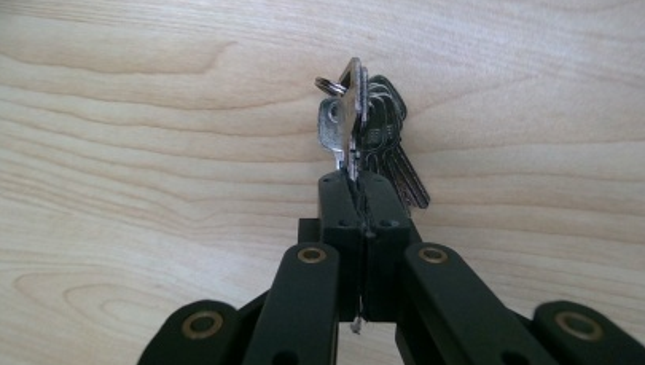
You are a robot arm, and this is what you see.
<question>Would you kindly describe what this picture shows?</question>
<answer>A black two-jawed gripper is at a bunch of metal keys over a pale wood-grain surface.</answer>
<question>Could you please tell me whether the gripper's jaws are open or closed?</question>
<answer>The jaws are closed together.</answer>
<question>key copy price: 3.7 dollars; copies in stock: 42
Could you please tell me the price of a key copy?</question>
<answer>The price of a key copy is 3.7 dollars.</answer>
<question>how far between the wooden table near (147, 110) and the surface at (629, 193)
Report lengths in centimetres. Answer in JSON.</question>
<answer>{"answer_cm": 18.4}</answer>
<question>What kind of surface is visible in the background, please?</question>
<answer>It is a light surface with a wood-grain pattern.</answer>
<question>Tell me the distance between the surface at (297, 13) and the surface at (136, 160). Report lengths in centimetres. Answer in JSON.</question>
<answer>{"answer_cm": 9.2}</answer>
